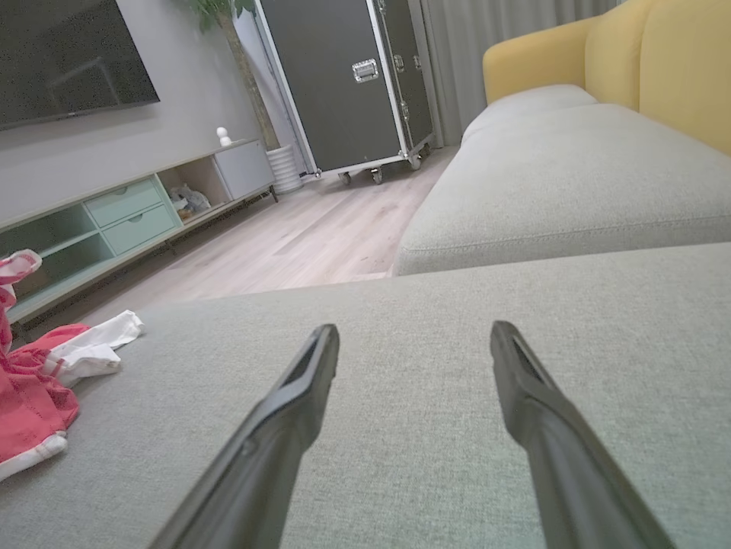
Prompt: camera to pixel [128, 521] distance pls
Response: around 0.21 meters

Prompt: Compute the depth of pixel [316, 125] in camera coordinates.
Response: around 2.67 meters

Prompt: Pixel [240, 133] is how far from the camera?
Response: around 3.32 meters

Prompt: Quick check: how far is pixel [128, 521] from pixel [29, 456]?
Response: around 0.13 meters

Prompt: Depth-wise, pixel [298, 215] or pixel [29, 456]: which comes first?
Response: pixel [29, 456]

